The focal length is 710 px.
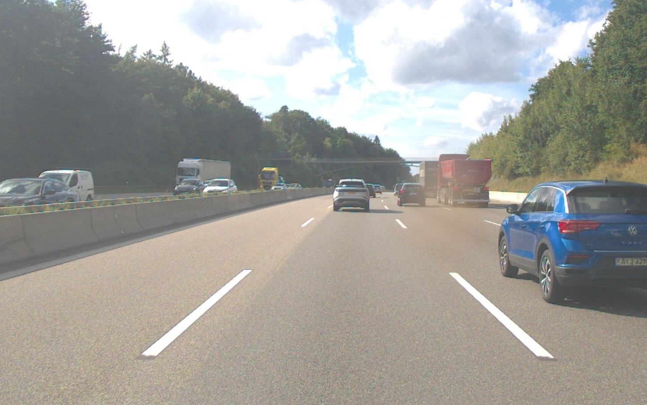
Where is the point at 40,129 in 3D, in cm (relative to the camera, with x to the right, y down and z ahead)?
(-3031, -748, 7831)

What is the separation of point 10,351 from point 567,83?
59.9m

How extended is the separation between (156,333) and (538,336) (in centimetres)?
382

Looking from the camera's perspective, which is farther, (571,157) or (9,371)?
(571,157)

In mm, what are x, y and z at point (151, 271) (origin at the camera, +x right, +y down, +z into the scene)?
(-2892, 1096, 12291)

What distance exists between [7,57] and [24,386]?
7296 centimetres

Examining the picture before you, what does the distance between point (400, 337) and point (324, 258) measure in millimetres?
7268

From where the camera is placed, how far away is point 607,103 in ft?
164

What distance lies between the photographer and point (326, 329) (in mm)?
7495

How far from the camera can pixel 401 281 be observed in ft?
36.7

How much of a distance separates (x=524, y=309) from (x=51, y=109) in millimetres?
80007

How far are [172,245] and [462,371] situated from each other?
12.0 meters

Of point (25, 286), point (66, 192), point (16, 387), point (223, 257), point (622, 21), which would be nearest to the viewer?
point (16, 387)

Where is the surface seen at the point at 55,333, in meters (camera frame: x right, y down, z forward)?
(-2.68, 1.24, 7.36)

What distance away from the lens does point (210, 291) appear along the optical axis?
10.1 meters

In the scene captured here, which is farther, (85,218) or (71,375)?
(85,218)

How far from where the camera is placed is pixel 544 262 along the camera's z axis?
9.31 metres

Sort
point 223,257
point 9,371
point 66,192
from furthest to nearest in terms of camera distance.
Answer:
1. point 66,192
2. point 223,257
3. point 9,371

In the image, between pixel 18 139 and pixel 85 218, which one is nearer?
pixel 85 218

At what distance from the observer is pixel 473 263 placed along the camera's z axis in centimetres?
1358

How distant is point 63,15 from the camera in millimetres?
78192

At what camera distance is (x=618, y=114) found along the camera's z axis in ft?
159

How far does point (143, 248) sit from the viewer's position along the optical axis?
16.2 m
